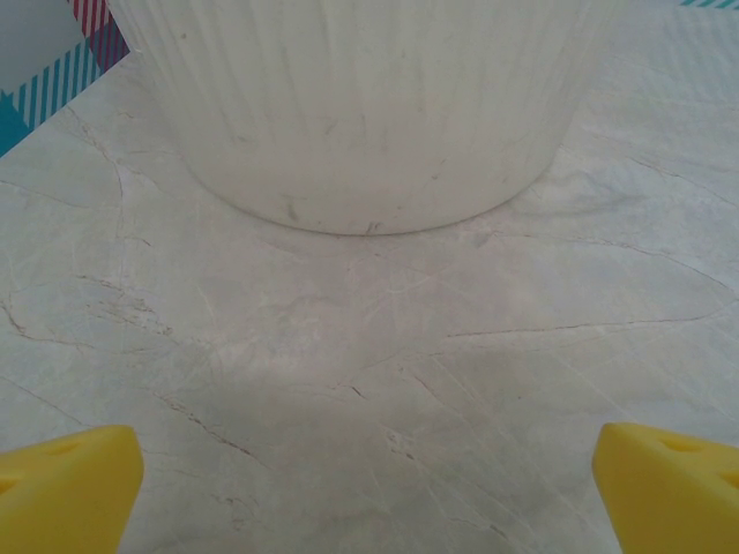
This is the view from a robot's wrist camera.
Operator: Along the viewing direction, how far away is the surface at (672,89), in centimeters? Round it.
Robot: approximately 27 cm
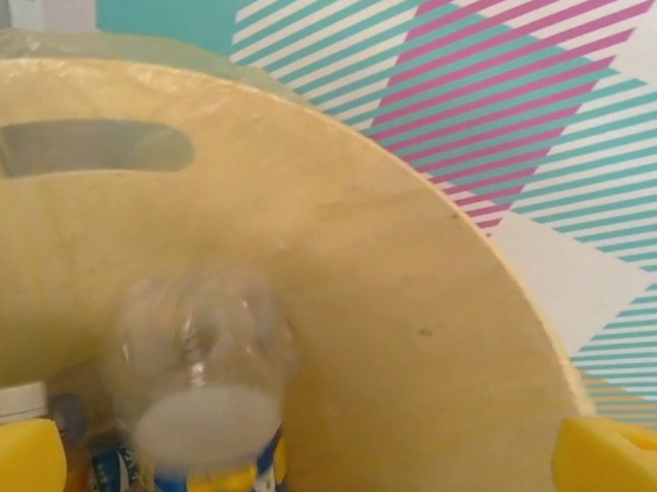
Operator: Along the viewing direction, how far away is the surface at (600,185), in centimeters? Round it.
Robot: approximately 27 cm
